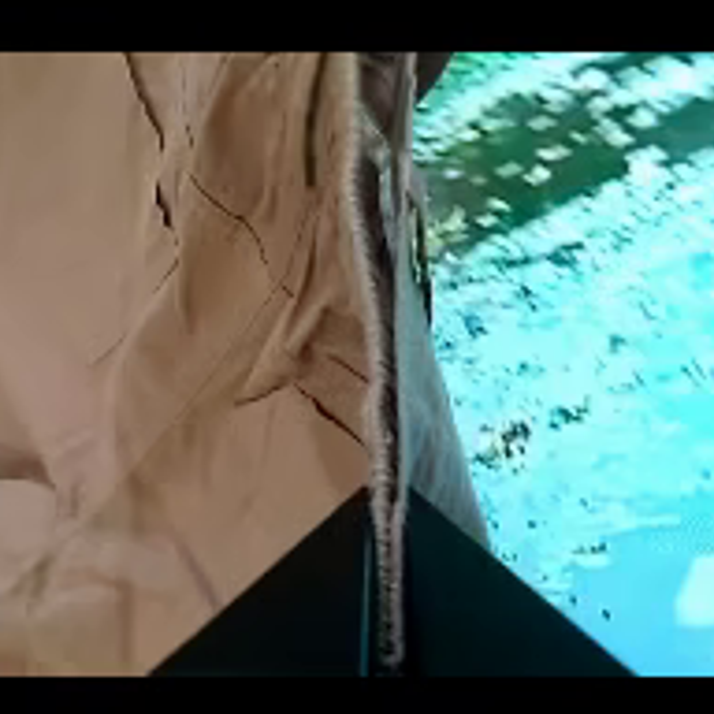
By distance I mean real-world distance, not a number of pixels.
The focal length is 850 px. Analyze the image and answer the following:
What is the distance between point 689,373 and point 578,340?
3.1 centimetres

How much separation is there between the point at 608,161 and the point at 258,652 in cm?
18.4

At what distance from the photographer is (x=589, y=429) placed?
0.832 feet

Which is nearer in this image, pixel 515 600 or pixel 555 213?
pixel 515 600

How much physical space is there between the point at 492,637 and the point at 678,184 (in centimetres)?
16.4

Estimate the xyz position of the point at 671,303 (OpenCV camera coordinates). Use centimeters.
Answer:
(8.4, -1.4, 23.7)

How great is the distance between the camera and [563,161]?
24.6cm

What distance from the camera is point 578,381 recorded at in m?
0.254

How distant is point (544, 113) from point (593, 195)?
0.027m

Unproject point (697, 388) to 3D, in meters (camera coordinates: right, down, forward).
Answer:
(0.091, 0.009, 0.236)

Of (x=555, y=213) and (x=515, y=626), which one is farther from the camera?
(x=555, y=213)

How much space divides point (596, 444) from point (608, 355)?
2.7 centimetres

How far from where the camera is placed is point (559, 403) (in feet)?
0.844

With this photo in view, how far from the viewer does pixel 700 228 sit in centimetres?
23.0

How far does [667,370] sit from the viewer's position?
240 mm

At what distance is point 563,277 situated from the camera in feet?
0.824

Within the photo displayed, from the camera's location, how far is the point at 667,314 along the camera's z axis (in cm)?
23.8

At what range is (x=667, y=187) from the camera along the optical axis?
0.233m

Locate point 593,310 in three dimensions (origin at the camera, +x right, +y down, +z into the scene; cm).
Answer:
(6.7, -1.3, 24.8)

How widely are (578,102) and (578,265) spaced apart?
0.144 ft

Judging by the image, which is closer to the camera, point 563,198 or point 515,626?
point 515,626
